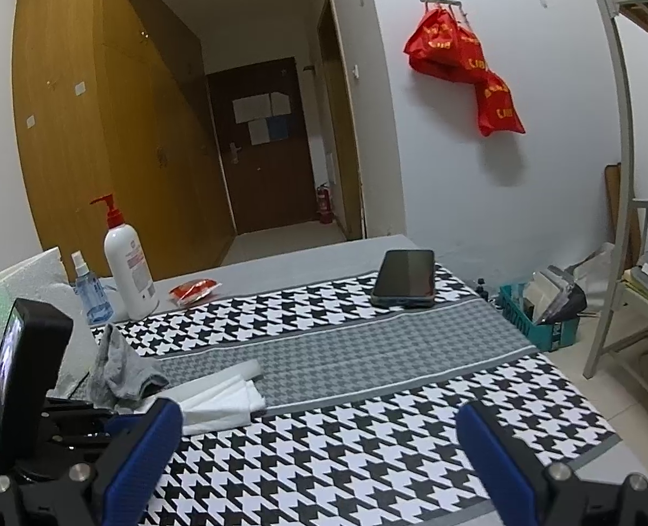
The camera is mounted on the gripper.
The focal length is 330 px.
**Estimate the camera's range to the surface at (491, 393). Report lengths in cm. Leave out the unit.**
22.8

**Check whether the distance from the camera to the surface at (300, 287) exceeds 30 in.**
Nope

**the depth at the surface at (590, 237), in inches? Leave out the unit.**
59.4

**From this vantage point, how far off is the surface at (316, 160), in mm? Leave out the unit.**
3824

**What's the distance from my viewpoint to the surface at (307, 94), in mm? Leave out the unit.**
3537

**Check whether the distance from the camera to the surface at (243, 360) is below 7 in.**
Nope

